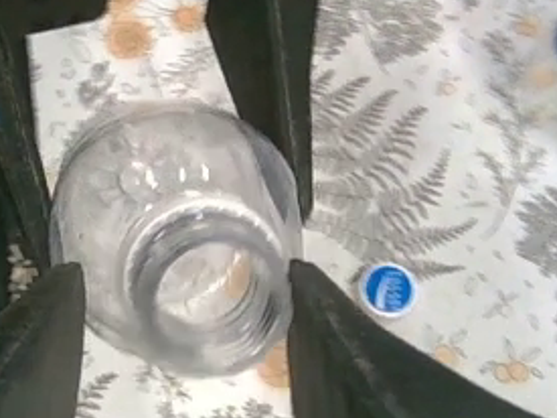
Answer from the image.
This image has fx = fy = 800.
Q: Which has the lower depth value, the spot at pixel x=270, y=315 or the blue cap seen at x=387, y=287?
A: The spot at pixel x=270, y=315.
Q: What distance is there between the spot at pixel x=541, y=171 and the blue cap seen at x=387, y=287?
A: 116 millimetres.
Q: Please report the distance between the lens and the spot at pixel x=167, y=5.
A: 489 millimetres.
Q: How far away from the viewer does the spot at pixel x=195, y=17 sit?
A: 486 millimetres.
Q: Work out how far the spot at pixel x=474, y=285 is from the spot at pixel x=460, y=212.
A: 41 millimetres.
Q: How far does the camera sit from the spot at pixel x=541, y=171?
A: 457 millimetres.
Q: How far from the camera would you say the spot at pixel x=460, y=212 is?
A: 447 millimetres.
